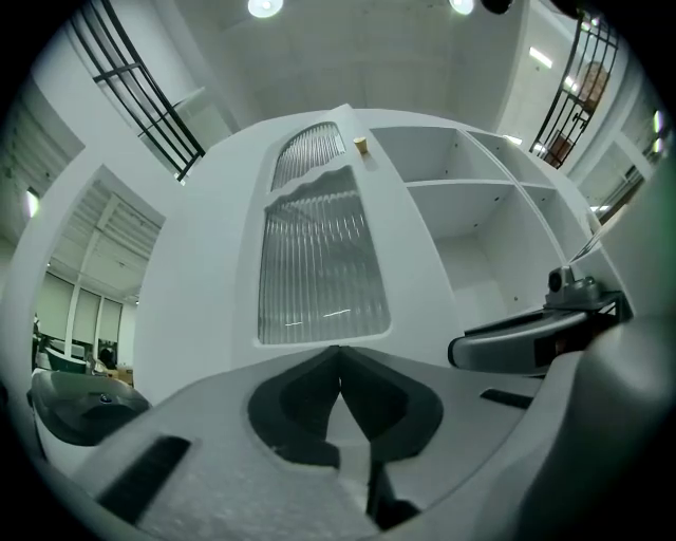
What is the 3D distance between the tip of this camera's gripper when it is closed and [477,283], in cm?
53.0

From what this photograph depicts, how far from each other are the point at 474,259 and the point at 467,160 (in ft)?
1.159

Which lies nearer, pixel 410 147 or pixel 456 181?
pixel 456 181

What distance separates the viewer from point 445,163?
1.720ft

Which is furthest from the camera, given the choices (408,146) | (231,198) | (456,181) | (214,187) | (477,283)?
(214,187)

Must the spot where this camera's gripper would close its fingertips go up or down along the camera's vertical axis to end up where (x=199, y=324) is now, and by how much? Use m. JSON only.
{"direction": "down", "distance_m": 0.171}

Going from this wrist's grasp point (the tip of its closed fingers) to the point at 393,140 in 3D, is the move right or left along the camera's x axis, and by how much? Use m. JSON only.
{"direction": "right", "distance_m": 0.183}

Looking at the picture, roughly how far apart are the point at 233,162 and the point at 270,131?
0.504 metres

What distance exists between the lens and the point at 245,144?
1.163 meters

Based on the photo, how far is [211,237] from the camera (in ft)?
2.219

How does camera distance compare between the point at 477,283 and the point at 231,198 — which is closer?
the point at 477,283

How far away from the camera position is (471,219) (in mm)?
403

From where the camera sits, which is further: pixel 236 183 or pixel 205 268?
pixel 236 183

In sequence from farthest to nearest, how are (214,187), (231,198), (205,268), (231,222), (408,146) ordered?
(214,187)
(231,198)
(231,222)
(205,268)
(408,146)

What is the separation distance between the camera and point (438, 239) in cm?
48.9

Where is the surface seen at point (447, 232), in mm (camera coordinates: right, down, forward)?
(359, -119, 463)

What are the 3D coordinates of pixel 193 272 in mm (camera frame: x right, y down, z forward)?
(-694, 16, 613)

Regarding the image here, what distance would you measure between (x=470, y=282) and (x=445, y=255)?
12.0 cm

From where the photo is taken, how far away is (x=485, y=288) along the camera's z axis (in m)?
0.402

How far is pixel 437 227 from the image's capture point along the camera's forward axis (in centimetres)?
43.5

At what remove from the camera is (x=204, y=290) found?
1.836ft

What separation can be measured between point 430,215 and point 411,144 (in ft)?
1.059

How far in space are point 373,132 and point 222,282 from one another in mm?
778

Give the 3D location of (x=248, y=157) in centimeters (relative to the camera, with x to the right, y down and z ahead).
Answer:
(-68.5, -84.7, 98.0)

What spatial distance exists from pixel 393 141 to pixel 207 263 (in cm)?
91.2

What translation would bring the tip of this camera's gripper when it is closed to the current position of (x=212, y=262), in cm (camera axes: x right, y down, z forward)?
(-56.9, -8.1, 49.6)

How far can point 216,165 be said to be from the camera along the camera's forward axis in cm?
111.0
